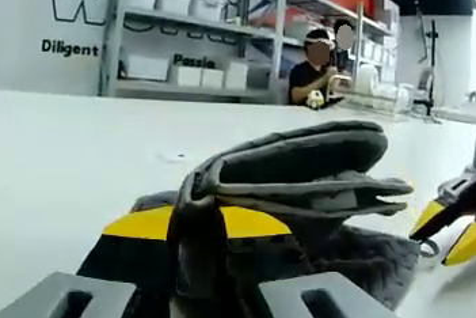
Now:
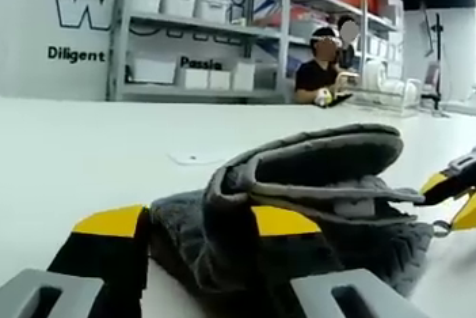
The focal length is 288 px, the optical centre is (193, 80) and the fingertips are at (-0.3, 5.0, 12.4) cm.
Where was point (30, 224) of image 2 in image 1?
[28, 218]
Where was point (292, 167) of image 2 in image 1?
[262, 167]
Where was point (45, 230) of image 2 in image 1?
[44, 225]
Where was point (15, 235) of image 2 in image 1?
[13, 230]
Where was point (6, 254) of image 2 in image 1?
[4, 250]
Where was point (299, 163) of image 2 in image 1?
[269, 163]
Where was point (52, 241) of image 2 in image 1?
[53, 238]
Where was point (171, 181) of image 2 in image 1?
[158, 179]
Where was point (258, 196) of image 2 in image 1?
[225, 196]
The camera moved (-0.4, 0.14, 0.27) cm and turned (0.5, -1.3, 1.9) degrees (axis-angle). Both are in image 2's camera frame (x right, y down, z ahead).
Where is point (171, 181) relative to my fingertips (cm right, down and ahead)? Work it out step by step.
In image 1: (158, 179)
Lens distortion: small
Corrected for the turn = (158, 179) rotated by (-0.5, 1.3, -1.9) degrees = (168, 183)
Parallax in x = 168 - 171 = -3 px, too small to triangulate
Depth by eye ≈ 36.2 cm
Right of the camera ≈ -2.8 cm
Down from the camera ≈ 13.2 cm
Offset = (right, down, depth) - fingertips = (-2.8, 13.2, 36.2) - (-0.3, 5.0, 12.4) = (-2.5, 8.2, 23.8) cm
Between the fingers? no
